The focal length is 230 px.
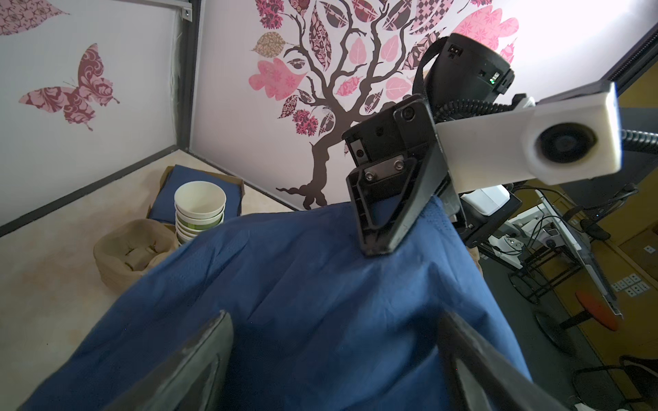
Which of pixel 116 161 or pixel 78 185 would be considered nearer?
pixel 78 185

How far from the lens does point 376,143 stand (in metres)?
0.170

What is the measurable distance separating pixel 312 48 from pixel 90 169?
0.658m

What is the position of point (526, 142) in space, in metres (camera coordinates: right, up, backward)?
(0.105, 0.027, -0.124)

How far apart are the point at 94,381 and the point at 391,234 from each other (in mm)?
128

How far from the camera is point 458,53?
0.190m

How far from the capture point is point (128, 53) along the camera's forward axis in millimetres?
572

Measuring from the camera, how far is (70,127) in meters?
0.525

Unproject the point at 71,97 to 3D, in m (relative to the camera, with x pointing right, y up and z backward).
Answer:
(-0.576, 0.201, -0.505)

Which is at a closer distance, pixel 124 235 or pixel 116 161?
pixel 124 235

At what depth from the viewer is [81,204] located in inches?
21.21

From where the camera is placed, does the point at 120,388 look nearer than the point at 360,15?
Yes

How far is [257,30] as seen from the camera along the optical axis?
0.644m

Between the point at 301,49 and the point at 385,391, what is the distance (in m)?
0.726

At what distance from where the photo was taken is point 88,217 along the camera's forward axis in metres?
0.525

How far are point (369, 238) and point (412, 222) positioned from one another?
23 millimetres

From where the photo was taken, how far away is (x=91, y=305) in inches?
16.59

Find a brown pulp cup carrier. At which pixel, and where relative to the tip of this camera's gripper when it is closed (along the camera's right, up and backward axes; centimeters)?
(135, 249), offset (-38.2, -4.7, -35.1)

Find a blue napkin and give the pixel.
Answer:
(302, 284)
